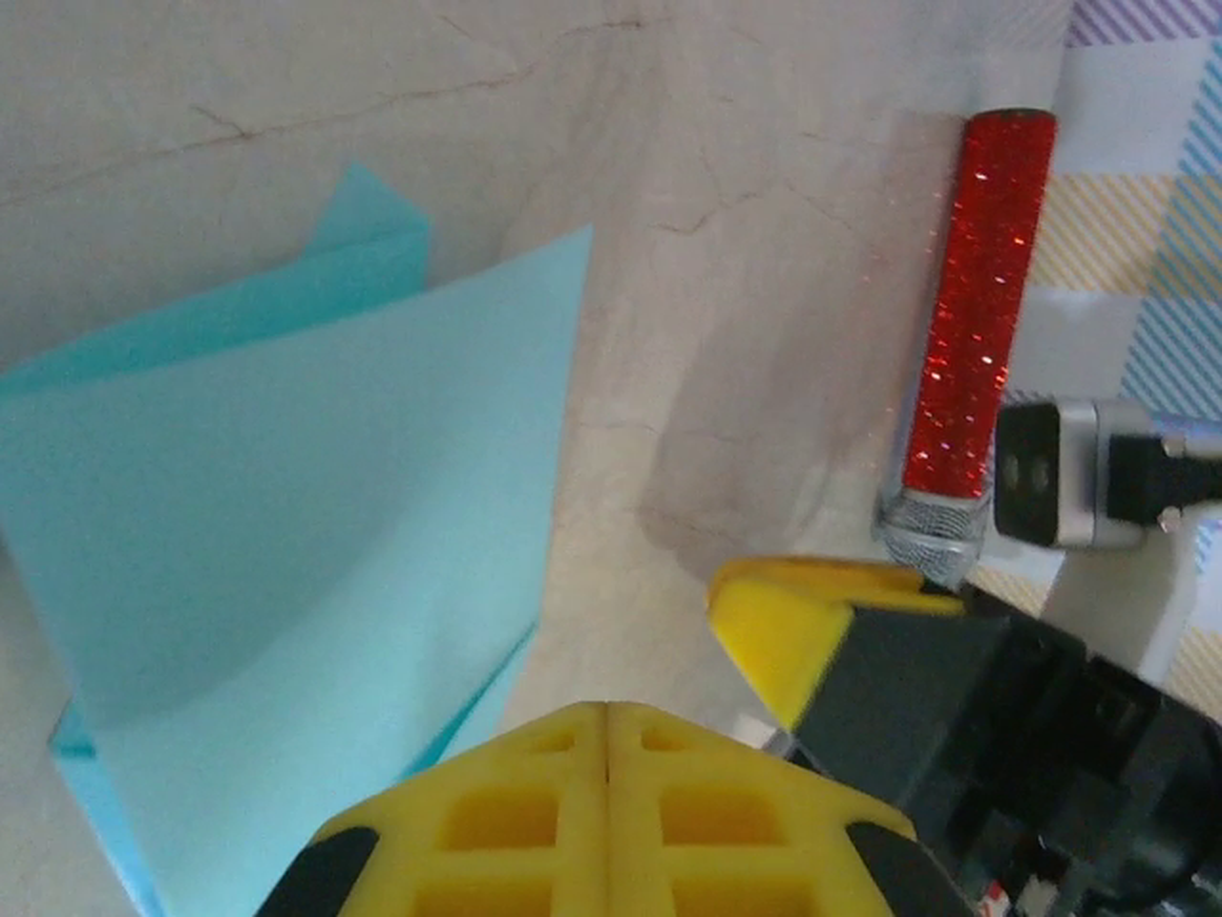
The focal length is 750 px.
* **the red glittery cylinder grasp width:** 1.5 inches.
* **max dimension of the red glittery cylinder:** 7.3 inches.
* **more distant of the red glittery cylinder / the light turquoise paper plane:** The red glittery cylinder.
